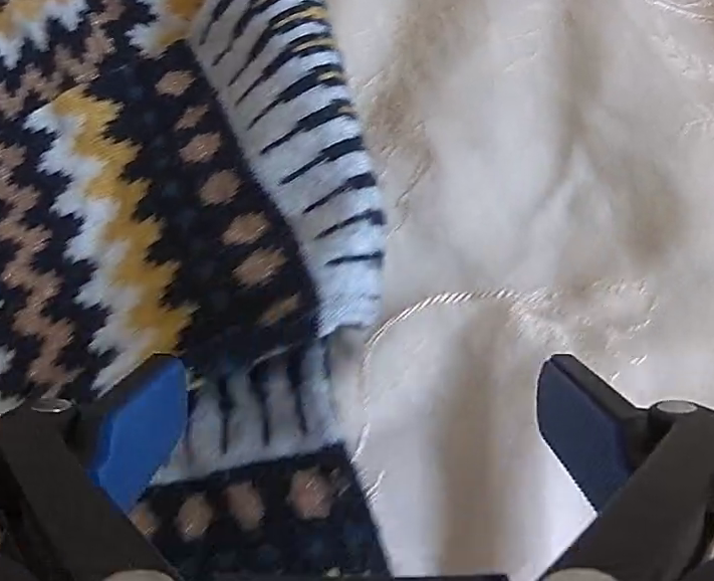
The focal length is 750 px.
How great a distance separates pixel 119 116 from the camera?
0.23 m

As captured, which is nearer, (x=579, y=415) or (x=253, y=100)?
(x=579, y=415)

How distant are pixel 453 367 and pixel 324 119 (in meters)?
0.07

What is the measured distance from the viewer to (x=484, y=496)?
175mm

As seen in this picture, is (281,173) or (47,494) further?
(281,173)

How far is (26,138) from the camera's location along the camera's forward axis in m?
0.23

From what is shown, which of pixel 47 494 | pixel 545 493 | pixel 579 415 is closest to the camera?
pixel 47 494

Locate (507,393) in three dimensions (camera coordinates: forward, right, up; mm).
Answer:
(184, 38, -26)

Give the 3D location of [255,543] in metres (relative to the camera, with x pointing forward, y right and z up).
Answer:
(0.174, -0.025, -0.062)

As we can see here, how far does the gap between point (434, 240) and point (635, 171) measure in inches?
2.36

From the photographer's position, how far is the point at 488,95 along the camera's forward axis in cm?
21.3

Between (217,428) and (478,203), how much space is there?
93 mm

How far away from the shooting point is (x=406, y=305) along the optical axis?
0.20 metres

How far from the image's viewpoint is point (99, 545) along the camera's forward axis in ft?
0.22

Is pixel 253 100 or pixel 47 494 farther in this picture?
pixel 253 100

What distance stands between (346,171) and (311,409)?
0.206 feet

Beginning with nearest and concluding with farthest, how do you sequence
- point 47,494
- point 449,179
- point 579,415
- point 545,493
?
point 47,494 < point 579,415 < point 545,493 < point 449,179

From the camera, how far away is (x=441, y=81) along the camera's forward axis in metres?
0.22

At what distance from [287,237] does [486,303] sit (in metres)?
0.06

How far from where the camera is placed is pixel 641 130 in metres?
0.20

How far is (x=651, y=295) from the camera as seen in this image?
0.18 m

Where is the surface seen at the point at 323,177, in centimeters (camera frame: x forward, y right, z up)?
(19.6, -0.9, 3.0)

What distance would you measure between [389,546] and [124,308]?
0.10m
